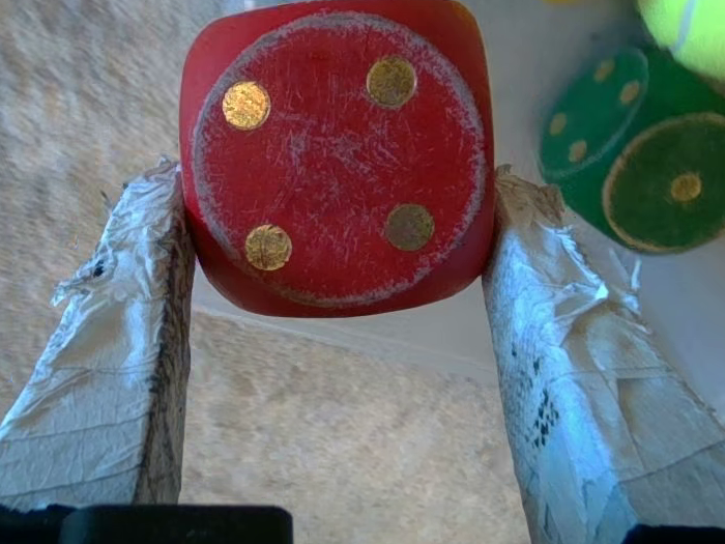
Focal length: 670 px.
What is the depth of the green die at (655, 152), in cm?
17.9
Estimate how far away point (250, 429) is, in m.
0.322
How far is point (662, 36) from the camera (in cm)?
18.2
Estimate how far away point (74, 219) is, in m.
0.272
